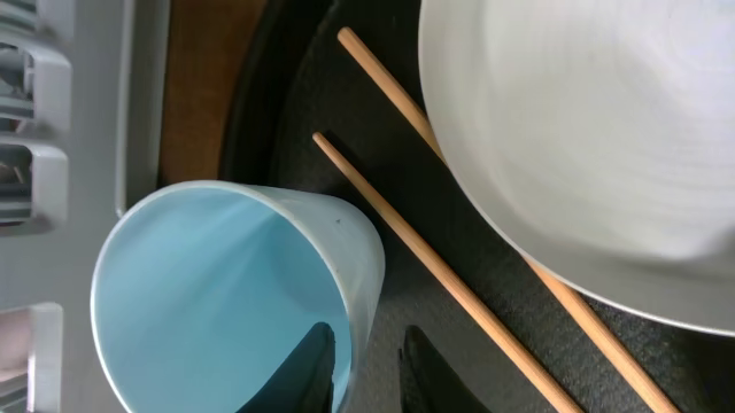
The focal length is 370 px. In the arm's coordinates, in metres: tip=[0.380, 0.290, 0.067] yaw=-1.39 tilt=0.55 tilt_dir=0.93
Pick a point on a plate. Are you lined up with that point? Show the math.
Plate: at (578, 87)
Going straight down, the gripper lands at: (427, 281)
Error right in the image ≈ 0.055 m
Error up in the image ≈ 0.076 m
Image right, in the arm's axes = (cos(yaw), sin(yaw)) = (cos(-1.39), sin(-1.39)) = (0.180, -0.984)
Image up, in the arm's axes = (-sin(yaw), cos(yaw)) = (0.984, 0.180)
Move = error right × image right + error up × image up = 0.055 × (0.180, -0.984) + 0.076 × (0.984, 0.180) = (0.085, -0.040) m
Goal = tip + move = (0.380, 0.290) + (0.085, -0.040) = (0.465, 0.250) m
Length of the move = √(0.085² + (-0.040)²) = 0.094 m
Lined up (within 0.02 m)? 0.094 ≥ 0.02, so no
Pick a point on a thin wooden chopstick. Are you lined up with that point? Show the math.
Thin wooden chopstick: at (580, 311)
Going straight down, the gripper lands at: (427, 281)
Error right in the image ≈ 0.057 m
Error up in the image ≈ -0.004 m
Image right, in the arm's axes = (cos(yaw), sin(yaw)) = (cos(-1.39), sin(-1.39)) = (0.180, -0.984)
Image up, in the arm's axes = (-sin(yaw), cos(yaw)) = (0.984, 0.180)
Move = error right × image right + error up × image up = 0.057 × (0.180, -0.984) + (-0.004) × (0.984, 0.180) = (0.006, -0.057) m
Goal = tip + move = (0.380, 0.290) + (0.006, -0.057) = (0.386, 0.233) m
Length of the move = √(0.006² + (-0.057)²) = 0.057 m
Lined up (within 0.02 m)? 0.057 ≥ 0.02, so no
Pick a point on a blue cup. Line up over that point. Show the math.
Blue cup: at (236, 263)
Going straight down, the gripper lands at: (427, 281)
Error right in the image ≈ -0.065 m
Error up in the image ≈ 0.011 m
Image right, in the arm's axes = (cos(yaw), sin(yaw)) = (cos(-1.39), sin(-1.39)) = (0.180, -0.984)
Image up, in the arm's axes = (-sin(yaw), cos(yaw)) = (0.984, 0.180)
Move = error right × image right + error up × image up = -0.065 × (0.180, -0.984) + 0.011 × (0.984, 0.180) = (-0.001, 0.066) m
Goal = tip + move = (0.380, 0.290) + (-0.001, 0.066) = (0.379, 0.356) m
Length of the move = √((-0.001)² + 0.066²) = 0.066 m
Lined up to begin with (within 0.02 m)? 0.066 ≥ 0.02, so no
